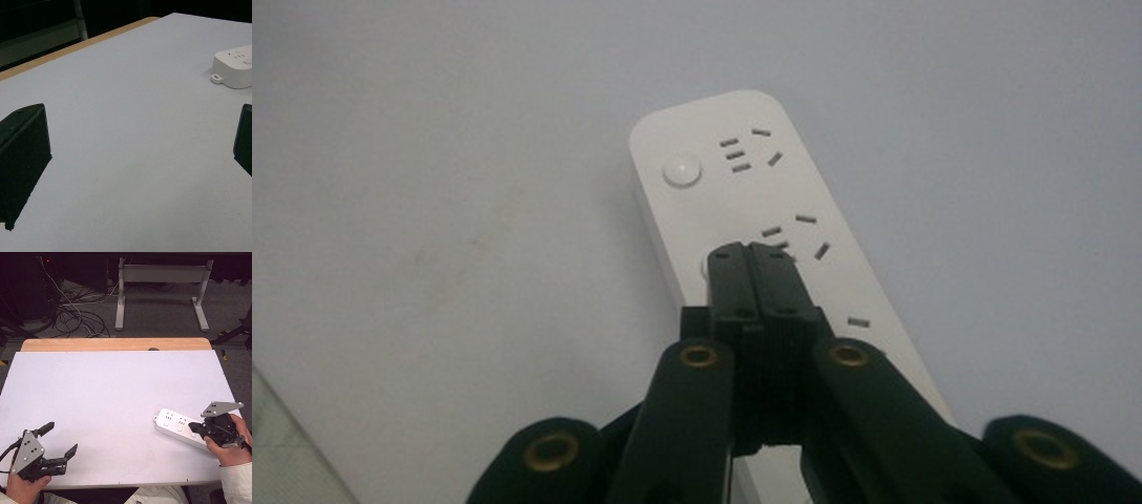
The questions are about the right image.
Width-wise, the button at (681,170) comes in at 0.6 inches.
